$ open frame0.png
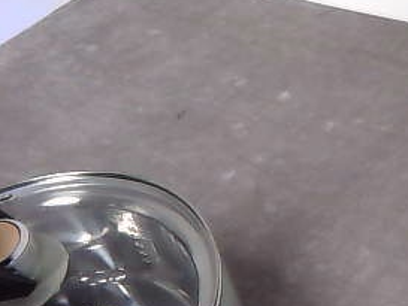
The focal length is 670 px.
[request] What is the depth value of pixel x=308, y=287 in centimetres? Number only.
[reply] 55.6
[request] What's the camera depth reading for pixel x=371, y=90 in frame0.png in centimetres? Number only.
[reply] 74.9
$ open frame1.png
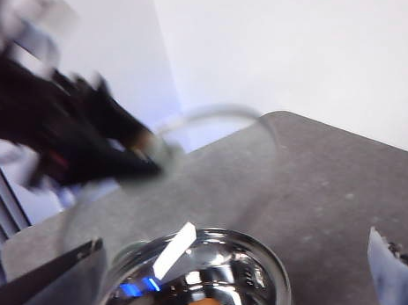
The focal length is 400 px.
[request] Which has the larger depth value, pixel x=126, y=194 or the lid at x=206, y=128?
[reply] lid at x=206, y=128
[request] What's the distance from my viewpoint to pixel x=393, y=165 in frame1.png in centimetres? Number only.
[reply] 79.2
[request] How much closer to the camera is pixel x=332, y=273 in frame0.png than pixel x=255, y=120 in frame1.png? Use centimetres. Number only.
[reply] 55.3
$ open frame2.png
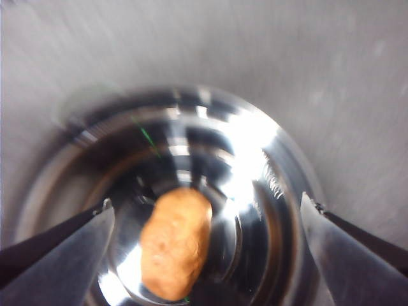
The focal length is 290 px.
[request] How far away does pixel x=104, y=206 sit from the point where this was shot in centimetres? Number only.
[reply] 12.0
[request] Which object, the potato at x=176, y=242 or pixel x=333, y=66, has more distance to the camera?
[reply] pixel x=333, y=66
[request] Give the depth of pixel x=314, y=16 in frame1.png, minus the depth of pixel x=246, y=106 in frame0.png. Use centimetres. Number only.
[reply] 12.1
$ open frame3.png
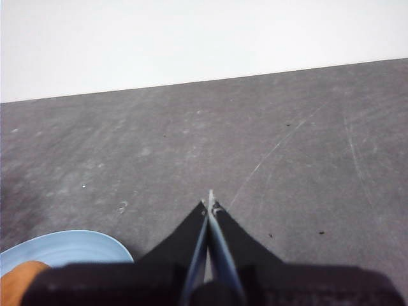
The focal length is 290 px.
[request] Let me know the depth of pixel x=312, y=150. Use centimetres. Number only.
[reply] 42.9
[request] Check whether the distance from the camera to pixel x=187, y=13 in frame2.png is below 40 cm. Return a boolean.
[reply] false
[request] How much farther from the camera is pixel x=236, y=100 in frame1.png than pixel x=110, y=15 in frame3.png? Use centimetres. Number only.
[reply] 61.2
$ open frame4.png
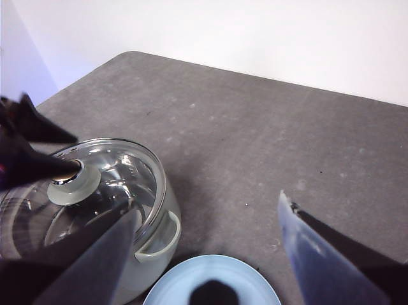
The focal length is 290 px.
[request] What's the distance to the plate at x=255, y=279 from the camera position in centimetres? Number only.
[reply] 42.1
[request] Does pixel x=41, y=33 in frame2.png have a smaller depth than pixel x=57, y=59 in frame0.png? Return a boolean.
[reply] true
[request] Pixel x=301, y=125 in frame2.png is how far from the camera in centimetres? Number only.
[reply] 39.0
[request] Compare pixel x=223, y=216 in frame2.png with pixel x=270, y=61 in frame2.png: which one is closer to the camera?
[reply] pixel x=223, y=216 in frame2.png
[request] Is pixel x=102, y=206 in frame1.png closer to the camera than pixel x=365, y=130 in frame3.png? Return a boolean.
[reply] false
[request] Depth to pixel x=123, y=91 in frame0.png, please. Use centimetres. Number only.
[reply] 84.4
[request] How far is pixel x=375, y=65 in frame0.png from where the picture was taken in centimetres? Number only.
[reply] 78.6
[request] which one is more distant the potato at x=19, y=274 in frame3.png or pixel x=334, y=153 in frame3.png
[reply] pixel x=334, y=153 in frame3.png
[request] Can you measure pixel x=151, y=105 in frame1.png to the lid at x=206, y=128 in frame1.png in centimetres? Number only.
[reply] 22.8
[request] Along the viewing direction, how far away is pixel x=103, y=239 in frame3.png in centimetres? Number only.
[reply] 30.9
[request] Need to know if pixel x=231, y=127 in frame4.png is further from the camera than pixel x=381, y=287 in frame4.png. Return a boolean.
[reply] true
